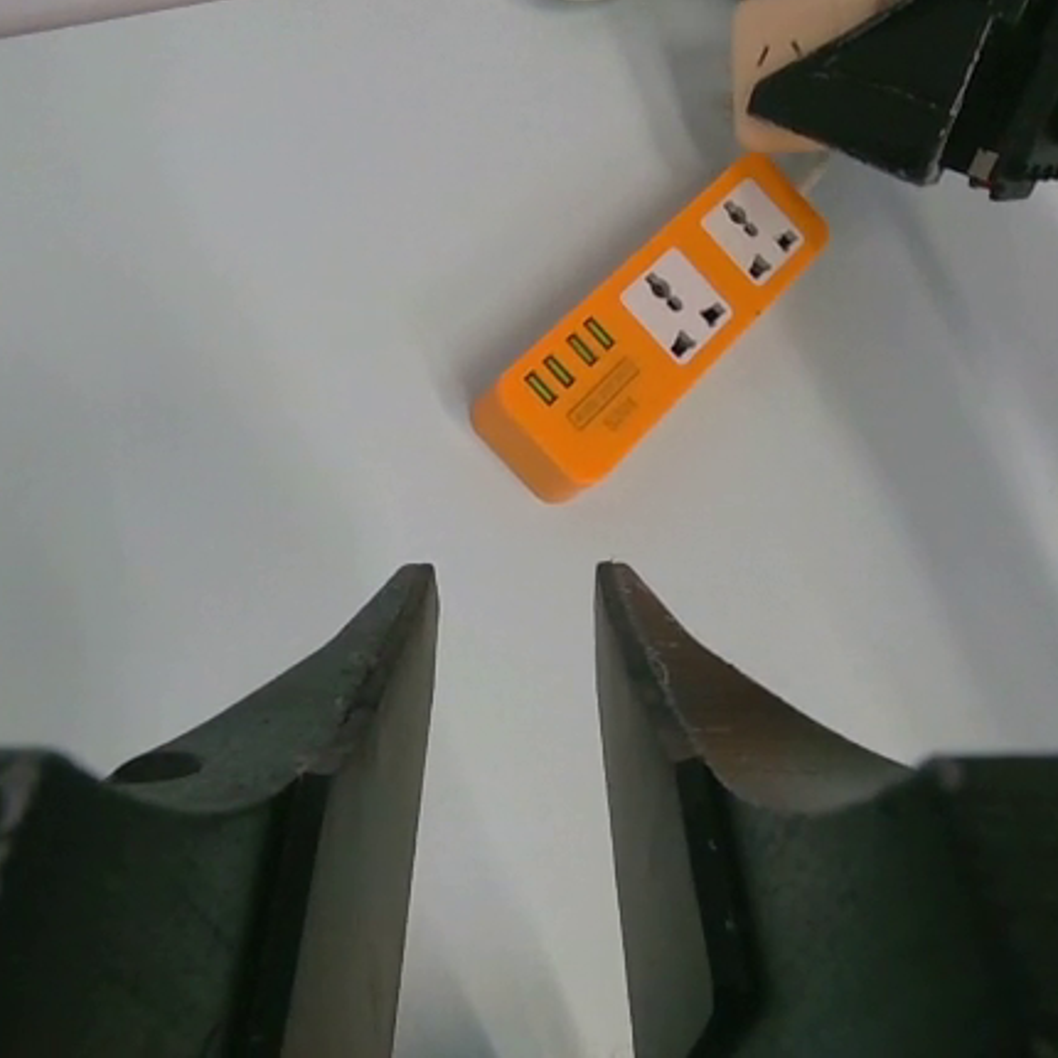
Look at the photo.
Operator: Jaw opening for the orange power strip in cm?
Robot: About 4.7 centimetres across.
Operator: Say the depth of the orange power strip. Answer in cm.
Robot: Close to 32.8 centimetres.
